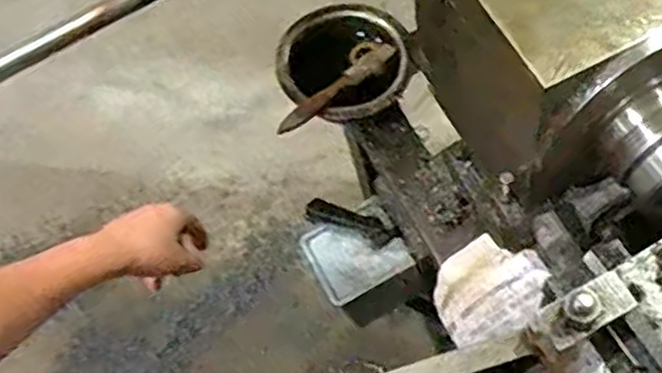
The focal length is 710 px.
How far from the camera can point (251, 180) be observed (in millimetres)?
1579

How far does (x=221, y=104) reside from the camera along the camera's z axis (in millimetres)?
1687

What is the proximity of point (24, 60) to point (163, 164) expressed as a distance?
3.524 ft

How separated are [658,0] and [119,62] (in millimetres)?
1418

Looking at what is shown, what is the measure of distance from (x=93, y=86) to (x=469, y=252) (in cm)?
124.0

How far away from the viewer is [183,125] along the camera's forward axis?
1697mm

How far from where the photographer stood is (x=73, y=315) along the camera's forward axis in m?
1.48

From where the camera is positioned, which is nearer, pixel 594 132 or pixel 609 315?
pixel 609 315

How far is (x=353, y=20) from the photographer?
2.394ft

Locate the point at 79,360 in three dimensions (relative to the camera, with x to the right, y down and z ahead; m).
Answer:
(-0.456, 0.326, 1.457)

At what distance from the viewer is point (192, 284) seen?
1497mm

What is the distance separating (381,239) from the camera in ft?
2.44

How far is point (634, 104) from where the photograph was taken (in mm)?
420

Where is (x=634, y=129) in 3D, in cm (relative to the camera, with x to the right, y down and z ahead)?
(19.0, -3.6, 41.7)

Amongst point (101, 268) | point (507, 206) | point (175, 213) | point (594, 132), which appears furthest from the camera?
point (175, 213)

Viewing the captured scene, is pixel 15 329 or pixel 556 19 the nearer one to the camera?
pixel 556 19

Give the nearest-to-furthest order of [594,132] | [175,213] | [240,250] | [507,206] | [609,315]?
[609,315], [594,132], [507,206], [175,213], [240,250]

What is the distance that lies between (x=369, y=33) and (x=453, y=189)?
0.599ft

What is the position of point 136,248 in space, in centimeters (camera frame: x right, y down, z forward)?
(-15.7, 5.2, 64.1)

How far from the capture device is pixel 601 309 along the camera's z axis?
367 millimetres

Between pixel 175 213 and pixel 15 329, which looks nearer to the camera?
pixel 15 329

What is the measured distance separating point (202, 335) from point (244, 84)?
1.884 feet

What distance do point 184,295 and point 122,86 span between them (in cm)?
51.3
